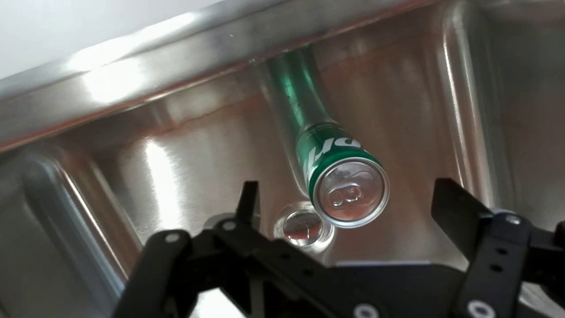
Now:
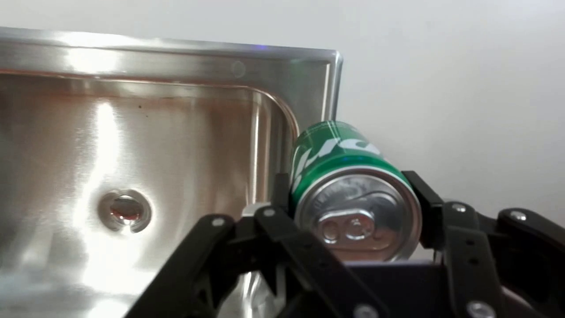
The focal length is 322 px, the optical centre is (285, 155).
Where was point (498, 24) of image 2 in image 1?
out of view
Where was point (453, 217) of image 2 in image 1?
on the gripper
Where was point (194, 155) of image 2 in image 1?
[374, 132]
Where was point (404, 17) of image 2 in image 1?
out of view
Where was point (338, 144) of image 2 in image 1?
moved
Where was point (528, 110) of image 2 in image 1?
out of view
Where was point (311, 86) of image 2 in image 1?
out of view
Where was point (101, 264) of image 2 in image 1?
hidden
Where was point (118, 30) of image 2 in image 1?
out of view
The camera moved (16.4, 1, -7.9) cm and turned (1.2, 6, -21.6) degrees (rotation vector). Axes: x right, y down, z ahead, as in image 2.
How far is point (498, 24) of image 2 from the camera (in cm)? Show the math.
Same point in image 1: out of view, so can't triangulate
Estimated depth ≈ 27.2 cm
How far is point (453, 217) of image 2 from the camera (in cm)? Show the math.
Same point in image 1: it moves with the camera, so can't triangulate
Estimated depth ≈ 11.7 cm
